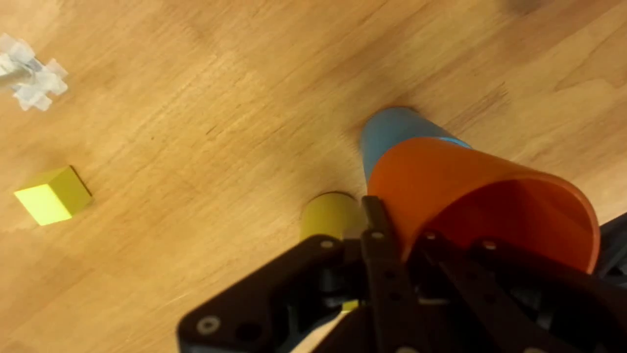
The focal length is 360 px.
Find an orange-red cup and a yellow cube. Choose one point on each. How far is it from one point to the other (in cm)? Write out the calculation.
Orange-red cup: pixel (456, 191), depth: about 12.6 cm
Yellow cube: pixel (53, 196), depth: about 28.0 cm
Difference across the image: about 25.3 cm
Depth difference = 28.0 - 12.6 = 15.4 cm
Total distance = sqrt(difference across the image^2 + depth difference^2) = sqrt(25.3^2 + 15.4^2) = 29.6 cm
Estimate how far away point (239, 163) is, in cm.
31.2
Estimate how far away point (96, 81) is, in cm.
26.6
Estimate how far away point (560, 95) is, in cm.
30.8
